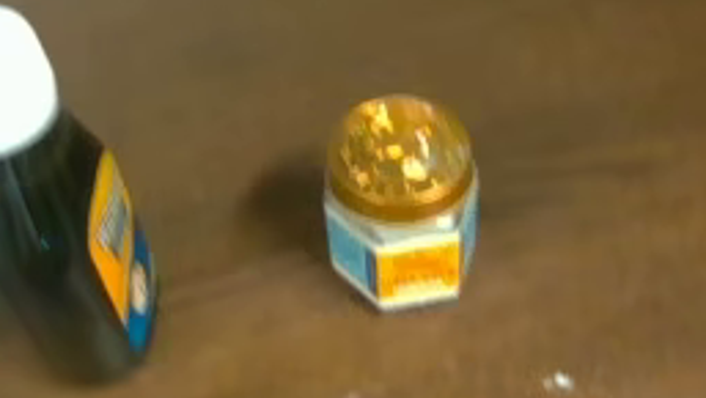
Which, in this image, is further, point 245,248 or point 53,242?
point 245,248

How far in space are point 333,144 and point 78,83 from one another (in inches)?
5.97

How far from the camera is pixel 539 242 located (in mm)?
282

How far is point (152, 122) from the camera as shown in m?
0.331

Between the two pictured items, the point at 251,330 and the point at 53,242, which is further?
the point at 251,330

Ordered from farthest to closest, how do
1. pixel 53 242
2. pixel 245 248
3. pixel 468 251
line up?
1. pixel 245 248
2. pixel 468 251
3. pixel 53 242

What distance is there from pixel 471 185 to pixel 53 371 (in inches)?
5.26

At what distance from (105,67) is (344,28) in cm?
9.9

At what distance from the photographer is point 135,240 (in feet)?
0.829

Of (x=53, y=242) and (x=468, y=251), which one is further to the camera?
(x=468, y=251)

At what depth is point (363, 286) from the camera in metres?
0.262

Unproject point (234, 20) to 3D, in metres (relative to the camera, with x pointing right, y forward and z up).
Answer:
(-0.050, 0.367, 0.075)

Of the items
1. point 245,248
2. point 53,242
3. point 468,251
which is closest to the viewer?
point 53,242

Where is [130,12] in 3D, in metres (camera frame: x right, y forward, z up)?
(-0.098, 0.378, 0.082)

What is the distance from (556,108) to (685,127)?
1.64 inches

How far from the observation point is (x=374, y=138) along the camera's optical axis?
243mm

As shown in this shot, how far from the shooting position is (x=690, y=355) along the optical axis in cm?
25.4

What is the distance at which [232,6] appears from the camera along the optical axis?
375mm

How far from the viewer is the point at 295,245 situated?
11.32 inches

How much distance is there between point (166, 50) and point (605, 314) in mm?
199

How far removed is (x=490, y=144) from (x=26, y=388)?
6.70 inches

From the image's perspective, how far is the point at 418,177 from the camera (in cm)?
23.4

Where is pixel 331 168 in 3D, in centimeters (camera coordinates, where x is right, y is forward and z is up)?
(-0.7, 24.0, 0.8)
